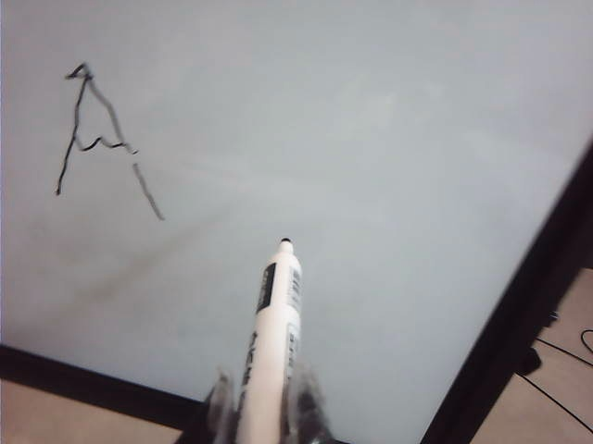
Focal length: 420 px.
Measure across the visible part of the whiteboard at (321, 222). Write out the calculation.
Actual span ≈ 45.1 cm
Endpoints: (7, 222), (542, 222)
Apparent span = 542 − 7 = 535 px
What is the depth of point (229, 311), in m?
0.39
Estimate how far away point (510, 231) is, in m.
0.32
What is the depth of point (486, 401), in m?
0.38
